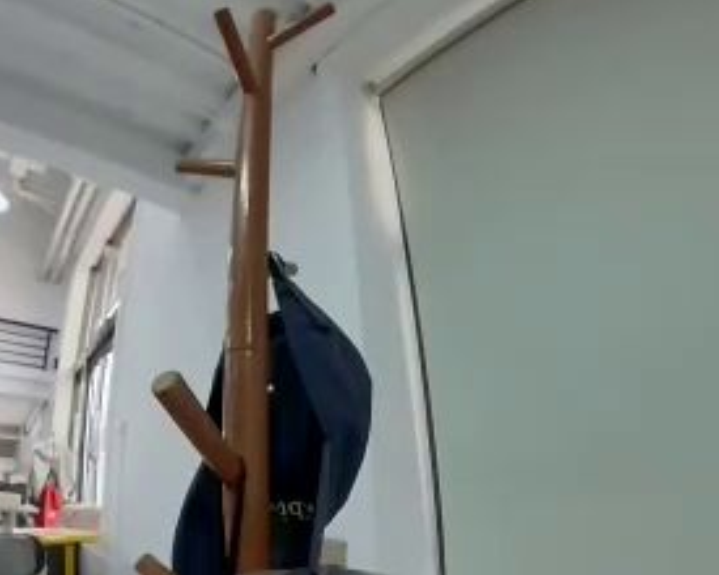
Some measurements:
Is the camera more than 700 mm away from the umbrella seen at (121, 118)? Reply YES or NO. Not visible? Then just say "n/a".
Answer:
n/a
Which one is less deep in the scene, the point at (597, 210) or the point at (566, 40)?
Answer:
Looks like the point at (597, 210).
Where in the image do you see a stand, and how far from the camera (in mm)? Not visible? Then just say "n/a".
Answer:
(252, 301), 293 mm
